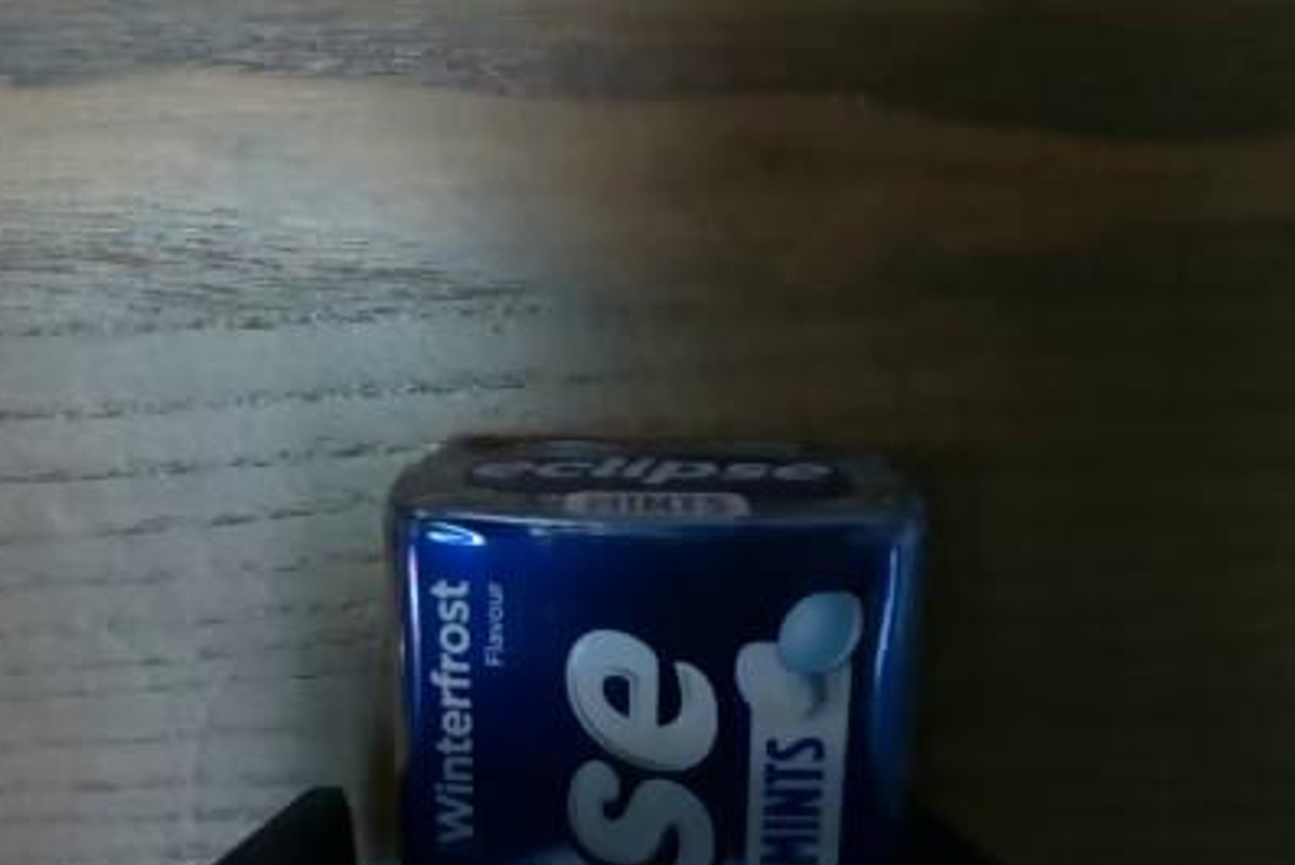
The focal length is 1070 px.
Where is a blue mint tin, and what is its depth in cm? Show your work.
Location: (663, 719)
Edges: (402, 740), (908, 740)
Apparent size = 908 - 402 = 506 px
Real size ~ 3.7 cm
Distance = focal length * real size / apparent size = 1070 * 3.7 / 506 = 7.8 cm
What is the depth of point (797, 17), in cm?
9.0
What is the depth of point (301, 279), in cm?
9.4
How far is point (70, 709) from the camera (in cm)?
10.2
